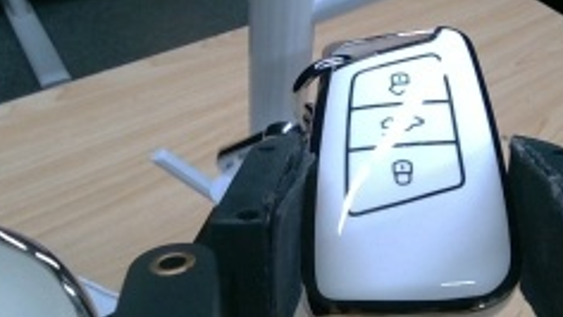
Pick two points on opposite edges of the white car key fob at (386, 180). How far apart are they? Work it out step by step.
Physical size ≈ 3.5 cm
Opposite edges: (317, 183), (505, 176)
Apparent size = √((505 - 317)² + (183 - 176)²) = 188 px
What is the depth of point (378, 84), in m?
0.117
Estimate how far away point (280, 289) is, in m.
0.077
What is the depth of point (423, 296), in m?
0.084
